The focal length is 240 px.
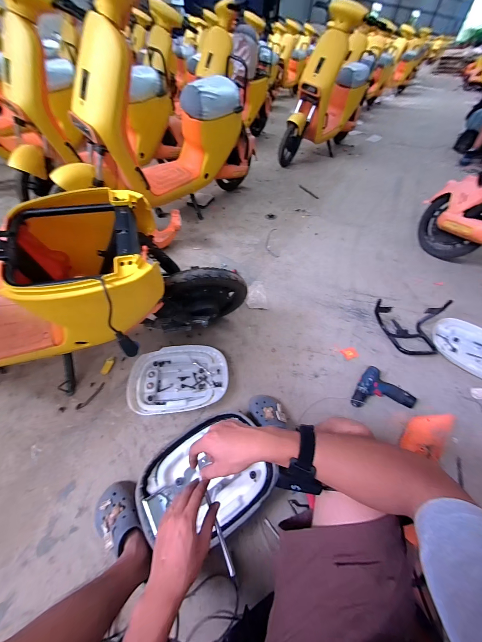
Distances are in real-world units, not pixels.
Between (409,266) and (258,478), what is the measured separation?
1421mm

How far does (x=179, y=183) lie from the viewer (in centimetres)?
150.2

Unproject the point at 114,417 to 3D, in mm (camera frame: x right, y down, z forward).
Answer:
(-431, 330, 812)

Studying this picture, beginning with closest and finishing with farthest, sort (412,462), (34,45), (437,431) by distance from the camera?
(412,462) → (437,431) → (34,45)

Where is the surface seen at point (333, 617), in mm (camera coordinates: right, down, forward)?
(121, 391, 312)

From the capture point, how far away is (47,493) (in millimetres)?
667

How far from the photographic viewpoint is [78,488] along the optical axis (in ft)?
2.247

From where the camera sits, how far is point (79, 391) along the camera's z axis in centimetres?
87.0

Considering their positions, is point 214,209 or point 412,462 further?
point 214,209

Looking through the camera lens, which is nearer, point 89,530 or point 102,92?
point 89,530

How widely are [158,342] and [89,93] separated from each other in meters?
1.083

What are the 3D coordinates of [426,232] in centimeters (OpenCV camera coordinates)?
(116.7, -55.8, 149.2)

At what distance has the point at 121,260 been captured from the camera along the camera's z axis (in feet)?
1.666

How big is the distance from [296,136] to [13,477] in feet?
9.228

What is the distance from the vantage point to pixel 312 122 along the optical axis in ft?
6.913

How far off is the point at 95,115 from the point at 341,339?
144.6cm

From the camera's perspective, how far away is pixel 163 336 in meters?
1.049

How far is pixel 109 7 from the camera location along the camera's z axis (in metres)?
0.835

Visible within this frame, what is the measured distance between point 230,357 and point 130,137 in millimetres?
1756

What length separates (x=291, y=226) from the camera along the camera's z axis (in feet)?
5.322

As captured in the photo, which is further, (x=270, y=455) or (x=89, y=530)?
(x=89, y=530)

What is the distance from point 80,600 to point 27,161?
1.937 m

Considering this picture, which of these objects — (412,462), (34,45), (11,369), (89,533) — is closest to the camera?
(412,462)
